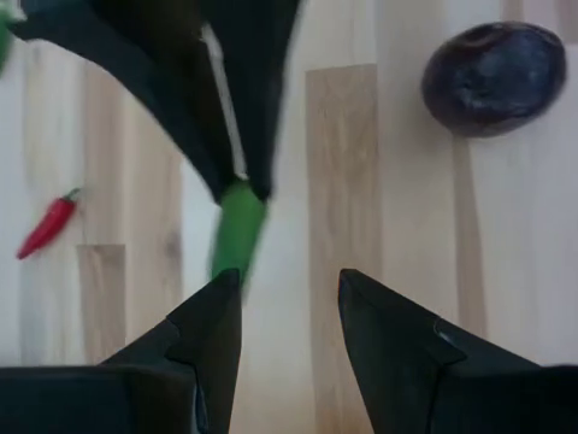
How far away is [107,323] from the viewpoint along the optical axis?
26.8cm

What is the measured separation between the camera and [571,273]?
0.792ft

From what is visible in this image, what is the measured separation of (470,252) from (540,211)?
0.152ft

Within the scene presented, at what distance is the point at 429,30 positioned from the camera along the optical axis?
25.7cm

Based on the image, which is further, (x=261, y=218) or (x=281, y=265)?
(x=281, y=265)

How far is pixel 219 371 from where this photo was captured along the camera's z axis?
0.247 ft

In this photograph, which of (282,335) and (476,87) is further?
(282,335)

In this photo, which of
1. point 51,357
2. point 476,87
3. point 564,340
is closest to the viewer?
point 476,87

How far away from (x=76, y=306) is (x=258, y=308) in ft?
0.45

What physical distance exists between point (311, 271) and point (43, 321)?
0.662 feet

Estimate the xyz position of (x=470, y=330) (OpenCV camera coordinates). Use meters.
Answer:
(0.109, 0.069, 0.245)

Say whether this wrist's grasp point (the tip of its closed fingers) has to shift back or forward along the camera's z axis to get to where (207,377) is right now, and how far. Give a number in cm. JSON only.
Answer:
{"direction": "back", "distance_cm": 4.4}

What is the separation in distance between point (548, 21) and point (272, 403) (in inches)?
11.54

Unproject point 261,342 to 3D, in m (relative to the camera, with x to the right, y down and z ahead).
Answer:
(-0.018, 0.083, 0.257)

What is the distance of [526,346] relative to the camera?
0.24 m

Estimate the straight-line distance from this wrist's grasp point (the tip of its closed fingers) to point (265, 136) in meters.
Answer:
0.04

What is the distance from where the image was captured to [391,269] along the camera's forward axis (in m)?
0.25

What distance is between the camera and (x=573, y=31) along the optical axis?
9.79 inches

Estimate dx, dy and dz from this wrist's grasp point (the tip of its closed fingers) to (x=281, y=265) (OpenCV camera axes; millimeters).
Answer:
(-6, 12, 149)

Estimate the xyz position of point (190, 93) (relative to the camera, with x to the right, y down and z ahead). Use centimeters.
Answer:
(-3.0, -3.7, 11.5)

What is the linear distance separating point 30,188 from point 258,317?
0.20 metres

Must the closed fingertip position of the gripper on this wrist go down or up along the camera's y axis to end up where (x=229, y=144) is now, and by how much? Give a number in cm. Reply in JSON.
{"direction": "up", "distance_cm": 4.5}

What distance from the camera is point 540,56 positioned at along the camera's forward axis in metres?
0.20

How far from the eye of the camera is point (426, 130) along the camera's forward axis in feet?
0.83

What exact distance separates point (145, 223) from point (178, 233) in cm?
2.6

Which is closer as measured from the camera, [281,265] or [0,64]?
[281,265]

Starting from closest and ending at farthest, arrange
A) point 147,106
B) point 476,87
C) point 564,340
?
point 147,106 < point 476,87 < point 564,340
